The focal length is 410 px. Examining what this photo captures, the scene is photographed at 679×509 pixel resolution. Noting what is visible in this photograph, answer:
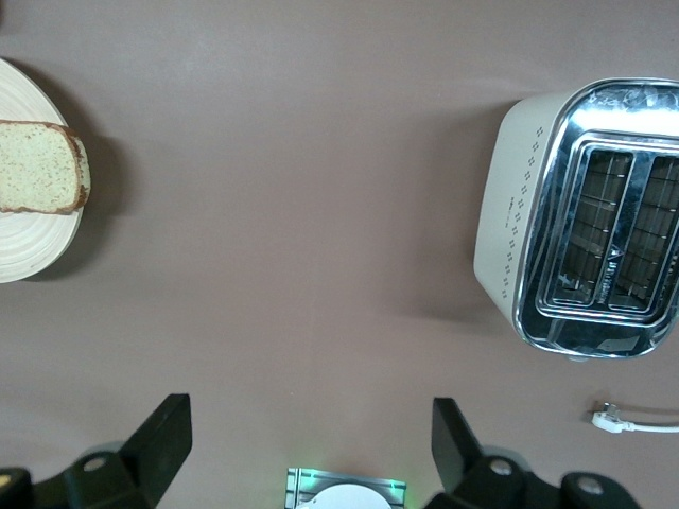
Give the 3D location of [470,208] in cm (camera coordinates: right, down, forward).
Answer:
(16.8, -6.3, 53.6)

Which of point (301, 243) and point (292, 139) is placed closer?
point (292, 139)

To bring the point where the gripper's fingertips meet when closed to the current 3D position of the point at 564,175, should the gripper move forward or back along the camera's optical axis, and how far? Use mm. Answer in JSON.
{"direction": "forward", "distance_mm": 179}

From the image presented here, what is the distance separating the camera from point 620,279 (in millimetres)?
405

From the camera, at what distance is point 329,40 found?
1.602 ft

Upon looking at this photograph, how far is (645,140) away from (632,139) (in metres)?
0.01

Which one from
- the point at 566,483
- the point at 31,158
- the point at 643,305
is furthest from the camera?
the point at 31,158

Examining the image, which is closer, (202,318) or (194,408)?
(202,318)

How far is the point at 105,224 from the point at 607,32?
2.236 feet

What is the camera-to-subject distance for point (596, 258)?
0.37 m

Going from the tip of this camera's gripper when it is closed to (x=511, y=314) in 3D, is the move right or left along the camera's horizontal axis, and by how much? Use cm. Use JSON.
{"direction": "right", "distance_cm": 17.5}

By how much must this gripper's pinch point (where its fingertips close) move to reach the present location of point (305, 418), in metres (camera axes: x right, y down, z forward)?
(-0.048, 0.196, 0.482)

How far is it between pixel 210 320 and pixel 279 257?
14.7 cm

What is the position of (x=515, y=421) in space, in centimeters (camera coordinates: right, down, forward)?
(26.5, 25.4, 62.5)

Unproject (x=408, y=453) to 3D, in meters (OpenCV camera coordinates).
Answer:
(0.107, 0.315, 0.653)

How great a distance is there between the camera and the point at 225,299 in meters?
0.59

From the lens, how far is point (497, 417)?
62.4 centimetres

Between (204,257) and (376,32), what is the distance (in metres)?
0.37

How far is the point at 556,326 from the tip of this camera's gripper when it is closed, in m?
0.31

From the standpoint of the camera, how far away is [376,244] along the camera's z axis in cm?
55.7

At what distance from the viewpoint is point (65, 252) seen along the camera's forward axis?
59.1 centimetres

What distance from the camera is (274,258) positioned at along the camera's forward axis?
57.1cm

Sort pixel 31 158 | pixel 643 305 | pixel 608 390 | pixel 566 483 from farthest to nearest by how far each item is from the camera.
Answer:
pixel 608 390
pixel 31 158
pixel 643 305
pixel 566 483

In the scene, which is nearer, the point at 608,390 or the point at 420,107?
the point at 420,107

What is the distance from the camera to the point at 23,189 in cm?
52.3

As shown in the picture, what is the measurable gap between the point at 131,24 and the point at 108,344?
450mm

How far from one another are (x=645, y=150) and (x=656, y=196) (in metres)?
0.07
